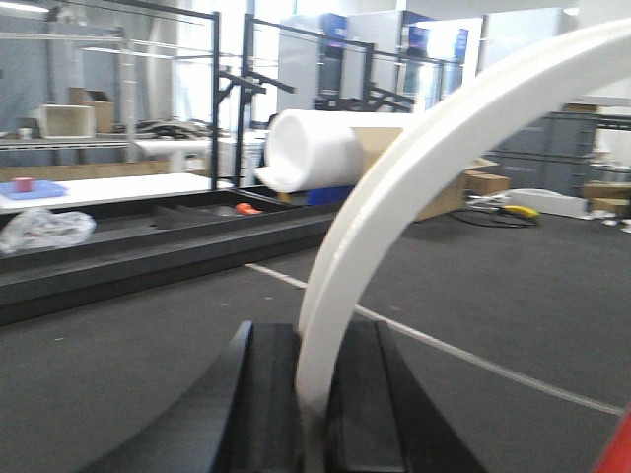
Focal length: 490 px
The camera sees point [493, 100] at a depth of 8.9 cm.
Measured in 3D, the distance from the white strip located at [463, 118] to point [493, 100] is 0.6 cm.
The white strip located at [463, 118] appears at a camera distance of 9.0 cm.
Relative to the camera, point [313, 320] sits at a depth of 9.6 cm.
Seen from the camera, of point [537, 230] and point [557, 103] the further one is point [537, 230].
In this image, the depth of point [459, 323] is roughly 97.3 cm.
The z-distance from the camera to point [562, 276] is 125.3 cm.
